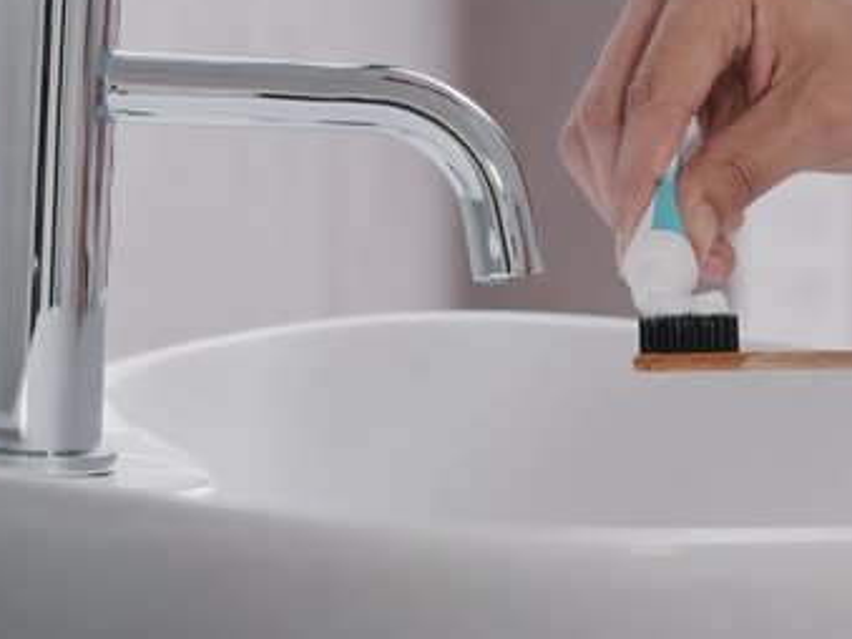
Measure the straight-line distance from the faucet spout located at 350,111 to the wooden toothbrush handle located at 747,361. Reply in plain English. Around 0.135 meters.
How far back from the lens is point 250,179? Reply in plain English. Around 1.289 meters.
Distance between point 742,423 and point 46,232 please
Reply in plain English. The distance is about 0.286 meters.
